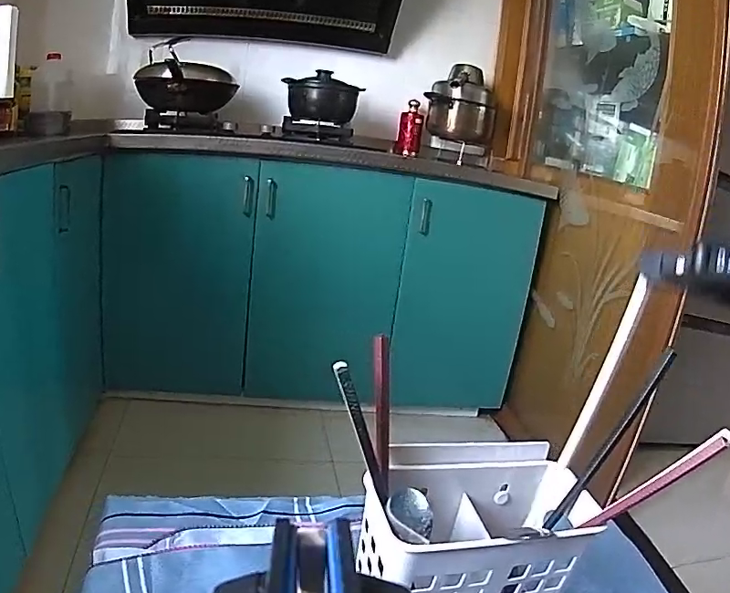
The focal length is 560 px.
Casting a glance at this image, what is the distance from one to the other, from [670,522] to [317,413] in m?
1.133

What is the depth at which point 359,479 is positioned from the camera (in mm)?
1384

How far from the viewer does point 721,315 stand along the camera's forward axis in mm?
1659

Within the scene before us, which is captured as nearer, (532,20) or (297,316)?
(297,316)

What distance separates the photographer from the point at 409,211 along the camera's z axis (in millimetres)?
1551

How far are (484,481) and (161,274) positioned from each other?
4.258ft

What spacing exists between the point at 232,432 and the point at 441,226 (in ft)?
2.693

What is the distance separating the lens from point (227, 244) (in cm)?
148.3

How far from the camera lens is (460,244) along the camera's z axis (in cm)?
160.9

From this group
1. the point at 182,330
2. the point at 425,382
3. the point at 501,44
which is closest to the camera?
the point at 182,330

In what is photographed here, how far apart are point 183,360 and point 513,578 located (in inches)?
55.19

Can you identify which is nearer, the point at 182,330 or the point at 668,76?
the point at 668,76

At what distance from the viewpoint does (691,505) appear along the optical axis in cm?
147.2

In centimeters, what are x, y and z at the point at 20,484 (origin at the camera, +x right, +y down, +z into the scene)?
(-63.1, 32.7, 84.6)

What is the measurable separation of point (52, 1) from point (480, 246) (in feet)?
5.508

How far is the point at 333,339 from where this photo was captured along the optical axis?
1.629 meters

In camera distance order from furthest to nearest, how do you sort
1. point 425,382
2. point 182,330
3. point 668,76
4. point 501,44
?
point 501,44 > point 425,382 > point 182,330 > point 668,76

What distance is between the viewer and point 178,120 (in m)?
1.536

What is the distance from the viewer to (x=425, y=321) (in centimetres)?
166.4

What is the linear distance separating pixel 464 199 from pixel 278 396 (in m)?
0.796

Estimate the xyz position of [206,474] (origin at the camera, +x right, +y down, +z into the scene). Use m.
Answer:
(-0.384, 0.429, 1.278)

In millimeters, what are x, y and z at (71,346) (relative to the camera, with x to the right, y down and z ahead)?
(-682, 98, 1183)
